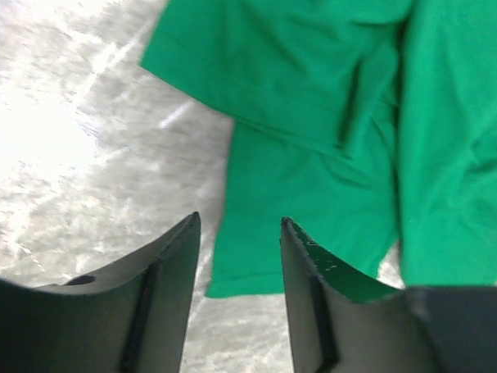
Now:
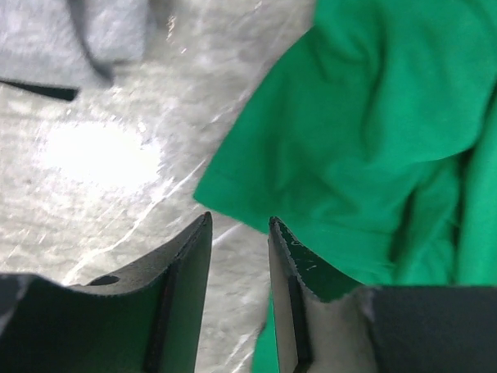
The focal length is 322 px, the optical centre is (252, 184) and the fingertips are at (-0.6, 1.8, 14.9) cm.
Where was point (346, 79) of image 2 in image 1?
out of view
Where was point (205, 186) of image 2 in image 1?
[152, 54]
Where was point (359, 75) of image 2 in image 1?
out of view
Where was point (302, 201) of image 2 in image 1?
[253, 67]
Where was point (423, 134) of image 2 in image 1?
out of view
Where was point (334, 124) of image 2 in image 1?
out of view
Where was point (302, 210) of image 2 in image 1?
[254, 78]
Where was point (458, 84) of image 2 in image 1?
out of view
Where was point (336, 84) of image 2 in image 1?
out of view
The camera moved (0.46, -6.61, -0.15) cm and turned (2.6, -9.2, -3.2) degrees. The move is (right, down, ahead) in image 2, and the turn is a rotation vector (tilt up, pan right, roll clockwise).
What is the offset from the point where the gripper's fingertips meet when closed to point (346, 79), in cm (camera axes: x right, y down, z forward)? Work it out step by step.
Match in image 1: out of view, so can't triangulate
Depth by eye: about 16.2 cm
Right of the camera = (x - centre x) * depth / focal length = (346 - 252) * 16.2 / 322 = 4.7 cm
Down from the camera = (y - centre y) * depth / focal length = (79 - 184) * 16.2 / 322 = -5.3 cm
Offset = (right, down, depth) - fingertips = (4.7, -5.3, 16.2) - (-0.6, 1.8, 14.9) = (5.3, -7.1, 1.3) cm
Between the fingers? no
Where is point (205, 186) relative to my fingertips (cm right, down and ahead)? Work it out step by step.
Match in image 1: (152, 54)
Lens distortion: small
Corrected for the turn = (152, 54) rotated by (-2.6, 9.2, 3.2) degrees = (214, 71)
Parallax in y = 71 - 186 = -115 px
Pixels from centre = 71 - 184 = -113 px
Depth = (focal length * move down - pixels from centre * move ahead) / parallax = (322 * (-6.61) - (-113) * (-0.15)) / (-115) = (-2128.42 - 16.95) / (-115) = -2145.37 / (-115) = 18.7 cm
Right of the camera = (x - centre x) * depth / focal length = (205 - 252) * 18.7 / 322 = -2.7 cm
Down from the camera = (y - centre y) * depth / focal length = (186 - 184) * 18.7 / 322 = 0.1 cm
Offset = (right, down, depth) - fingertips = (-2.7, 0.1, 18.7) - (-0.6, 1.8, 14.9) = (-2.1, -1.7, 3.8) cm
Between the fingers? no
